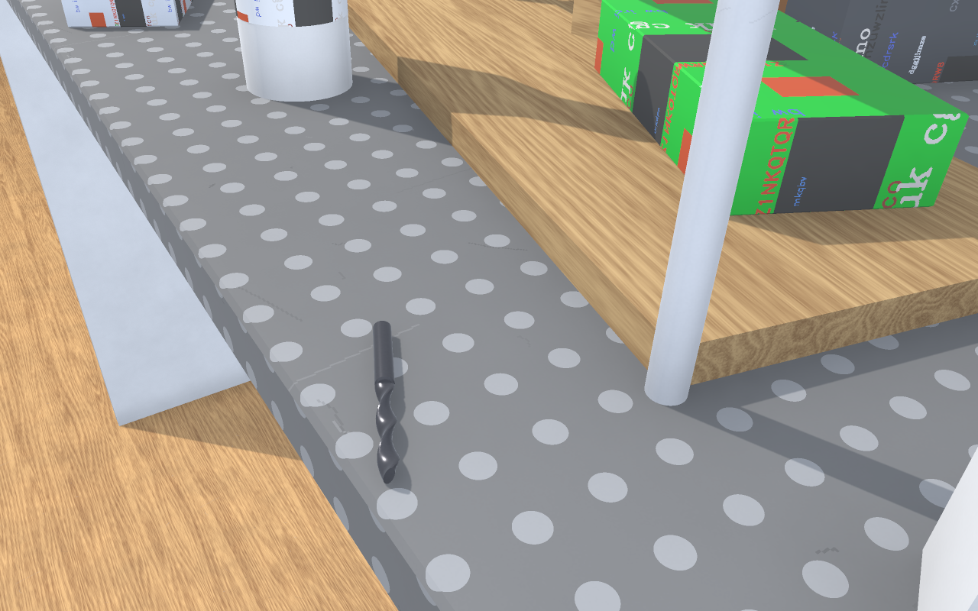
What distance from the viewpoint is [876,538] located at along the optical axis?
0.624ft

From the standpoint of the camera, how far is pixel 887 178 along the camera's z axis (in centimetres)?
29.5

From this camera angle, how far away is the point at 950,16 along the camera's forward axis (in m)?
0.467

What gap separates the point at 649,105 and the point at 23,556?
3.269 feet

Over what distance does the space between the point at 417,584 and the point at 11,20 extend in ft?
3.030

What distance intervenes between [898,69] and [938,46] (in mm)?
27

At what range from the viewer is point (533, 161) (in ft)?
1.084

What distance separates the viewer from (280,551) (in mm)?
998

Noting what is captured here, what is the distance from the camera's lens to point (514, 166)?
326 millimetres

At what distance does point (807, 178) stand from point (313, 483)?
3.065 feet

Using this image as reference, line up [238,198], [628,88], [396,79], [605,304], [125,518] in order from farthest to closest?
1. [125,518]
2. [396,79]
3. [628,88]
4. [238,198]
5. [605,304]

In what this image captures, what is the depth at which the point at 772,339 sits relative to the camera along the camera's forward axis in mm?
239

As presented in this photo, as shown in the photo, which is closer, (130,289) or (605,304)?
(605,304)

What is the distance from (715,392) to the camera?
23.4 centimetres

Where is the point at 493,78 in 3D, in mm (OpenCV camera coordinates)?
(3, -123, 420)

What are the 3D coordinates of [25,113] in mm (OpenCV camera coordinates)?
(-540, -224, 904)

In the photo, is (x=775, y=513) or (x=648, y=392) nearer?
(x=775, y=513)

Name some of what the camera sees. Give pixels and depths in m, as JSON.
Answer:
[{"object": "box", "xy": [802, 117], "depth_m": 0.276}]
